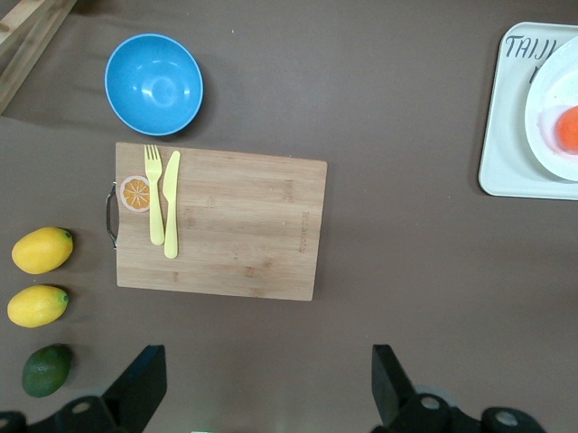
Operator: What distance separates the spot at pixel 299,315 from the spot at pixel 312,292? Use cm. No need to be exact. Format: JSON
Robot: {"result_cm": 5}
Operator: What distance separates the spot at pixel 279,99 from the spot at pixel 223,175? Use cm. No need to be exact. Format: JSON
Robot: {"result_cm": 15}
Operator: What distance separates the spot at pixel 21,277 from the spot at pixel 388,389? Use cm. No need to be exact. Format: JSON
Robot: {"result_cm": 68}
